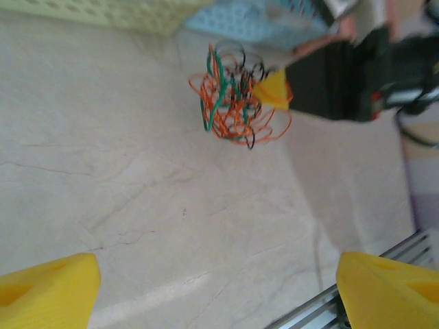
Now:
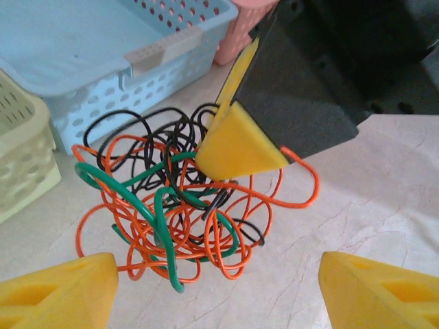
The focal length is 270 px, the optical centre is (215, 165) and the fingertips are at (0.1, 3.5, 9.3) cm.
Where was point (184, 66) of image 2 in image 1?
[280, 34]
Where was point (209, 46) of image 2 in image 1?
[301, 37]
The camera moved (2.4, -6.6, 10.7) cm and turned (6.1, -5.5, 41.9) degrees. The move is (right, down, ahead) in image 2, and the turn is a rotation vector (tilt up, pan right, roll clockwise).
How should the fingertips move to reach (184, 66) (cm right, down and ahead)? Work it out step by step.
Same point in image 1: (280, 34)
Lens distortion: small
Corrected for the turn = (280, 34) rotated by (-6.1, 5.5, -41.9) degrees = (210, 47)
Parallax in x = 210 − 184 = 26 px
Pixels from centre = 210 − 215 = -5 px
Depth = (focal length × move right − pixels from centre × move ahead) / parallax = (270 × 2.4 − (-5) × 10.7) / 26 = (648 − (-53.5)) / 26 = 701.5 / 26 = 27.0 cm
Right of the camera = (x − centre x) × depth / focal length = (184 − 215) × 27.0 / 270 = -3.1 cm
Down from the camera = (y − centre y) × depth / focal length = (66 − 165) × 27.0 / 270 = -9.9 cm
Offset = (right, down, depth) − fingertips = (-3.1, -9.9, 27.0) − (0.1, 3.5, 9.3) = (-3.2, -13.4, 17.7) cm
Would the fingertips close on that exact spot? no
